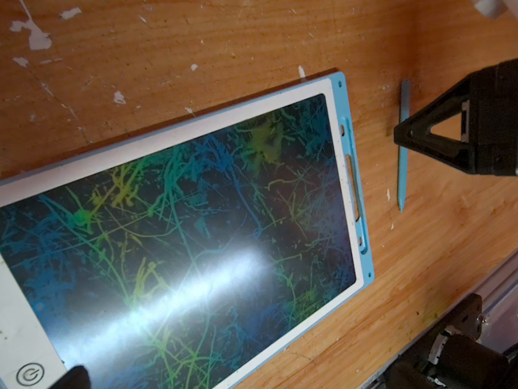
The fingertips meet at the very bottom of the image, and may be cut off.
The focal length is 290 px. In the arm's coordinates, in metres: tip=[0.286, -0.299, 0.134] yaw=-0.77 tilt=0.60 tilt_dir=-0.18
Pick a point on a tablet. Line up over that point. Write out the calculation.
Tablet: pixel (152, 261)
Where the gripper would land: (152, 275)
Offset right in the picture ≈ 0.000 m
Offset up in the picture ≈ 0.008 m
Picture right, in the arm's axes = (cos(yaw), sin(yaw)) = (cos(-0.77), sin(-0.77)) = (0.718, -0.696)
Picture up, in the arm's axes = (-sin(yaw), cos(yaw)) = (0.696, 0.718)
Move = offset right · picture right + offset up · picture up = 0.000 · (0.718, -0.696) + 0.008 · (0.696, 0.718) = (0.006, 0.006) m
Target = tip + move = (0.286, -0.299) + (0.006, 0.006) = (0.292, -0.293) m
Length of the move = √(0.006² + 0.006²) = 0.008 m
Already lined up (within 0.02 m)? 0.008 < 0.02, so yes
